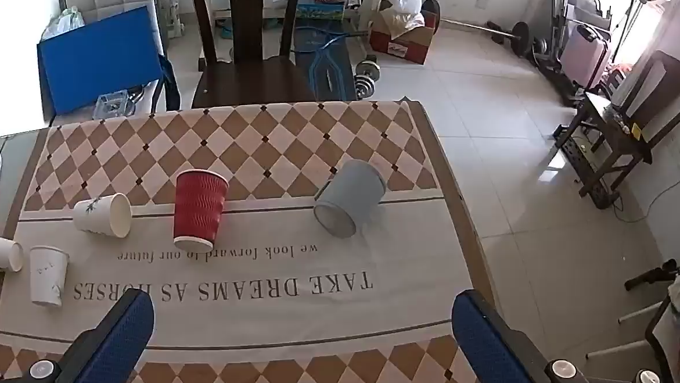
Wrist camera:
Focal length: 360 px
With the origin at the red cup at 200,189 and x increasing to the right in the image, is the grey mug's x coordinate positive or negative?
positive

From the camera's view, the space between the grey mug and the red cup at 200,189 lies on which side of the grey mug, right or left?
left

